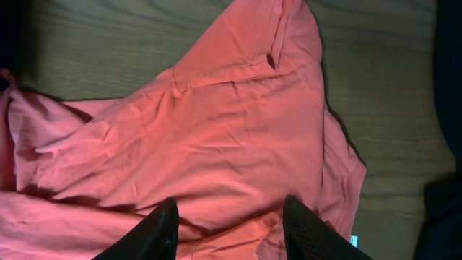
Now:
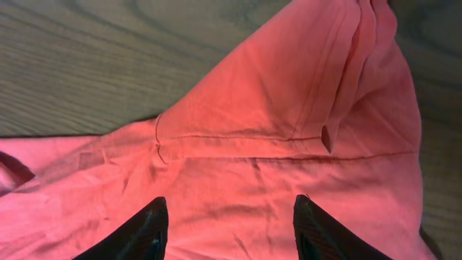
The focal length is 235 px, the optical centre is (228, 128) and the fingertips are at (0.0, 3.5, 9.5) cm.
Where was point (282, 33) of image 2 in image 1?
[242, 7]
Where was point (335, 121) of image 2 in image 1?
[276, 53]
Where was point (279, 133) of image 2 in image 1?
[245, 63]
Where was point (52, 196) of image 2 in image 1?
[110, 126]
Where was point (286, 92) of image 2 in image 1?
[247, 40]
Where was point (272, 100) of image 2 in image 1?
[240, 46]
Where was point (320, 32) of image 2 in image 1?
[264, 3]
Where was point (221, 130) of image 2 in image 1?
[212, 67]
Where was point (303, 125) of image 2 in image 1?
[257, 55]
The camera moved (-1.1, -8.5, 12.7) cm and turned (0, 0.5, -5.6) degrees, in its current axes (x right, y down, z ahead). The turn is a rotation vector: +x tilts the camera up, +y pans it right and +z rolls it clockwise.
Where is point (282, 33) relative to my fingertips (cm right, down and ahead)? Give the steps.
Match in image 1: (242, 7)
Lens distortion: small
With the camera's turn undone = (242, 7) rotated by (0, -0.5, 5.6) degrees = (252, 9)
Disparity in x = 252 − 282 = -30 px
Pixels from centre = 252 − 228 = 24 px
Depth = (focal length × move right − pixels from centre × move ahead) / disparity = (235 × (-1.1) − 24 × 12.7) / (-30) = (-258.5 − 304.8) / (-30) = -563.3 / (-30) = 18.8 cm
Right of the camera = (x − centre x) × depth / focal length = (282 − 228) × 18.8 / 235 = 4.3 cm
Down from the camera = (y − centre y) × depth / focal length = (33 − 128) × 18.8 / 235 = -7.6 cm
From the fingertips = (right, down, depth) − fingertips = (4.3, -7.6, 18.8) − (0.0, 3.5, 9.5) = (4.3, -11.1, 9.3) cm
Is that point where the fingertips would close? no
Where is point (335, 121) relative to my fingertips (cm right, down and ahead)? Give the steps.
Match in image 1: (276, 53)
Lens distortion: small
With the camera's turn undone = (276, 53) rotated by (0, -0.5, 5.6) degrees = (281, 58)
Disparity in y = 58 − 121 = -63 px
Pixels from centre = 58 − 128 = -70 px
Depth = (focal length × move down − pixels from centre × move ahead) / disparity = (235 × (-8.5) − (-70) × 12.7) / (-63) = (-1997.5 − (-889)) / (-63) = -1108.5 / (-63) = 17.6 cm
Right of the camera = (x − centre x) × depth / focal length = (335 − 228) × 17.6 / 235 = 8.0 cm
Down from the camera = (y − centre y) × depth / focal length = (121 − 128) × 17.6 / 235 = -0.5 cm
From the fingertips = (right, down, depth) − fingertips = (8.0, -0.5, 17.6) − (0.0, 3.5, 9.5) = (8.0, -4.0, 8.1) cm
Is that point where the fingertips would close? no
